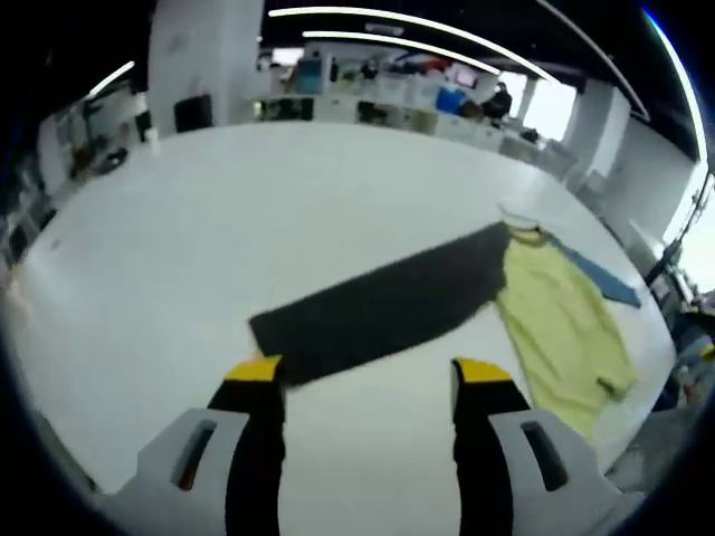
spatial distance the surface at x=339, y=365 to the dark template at x=381, y=302 (inches) = 3.6
distance to the surface at x=337, y=133 minus distance to the surface at x=164, y=235 (inches) = 17.7
the dark template at x=381, y=302 camera depth (inches) = 10.7
the surface at x=326, y=390 distance from lens (inches) = 7.7
relative depth the surface at x=483, y=158 wrt the surface at x=339, y=365 (inches) = 24.0
the surface at x=461, y=83 range from camera (inches) = 141.5
the surface at x=563, y=237 depth from viewpoint (inches) = 18.9
the surface at x=164, y=235 to the surface at x=337, y=133 straight line (inches) = 25.8
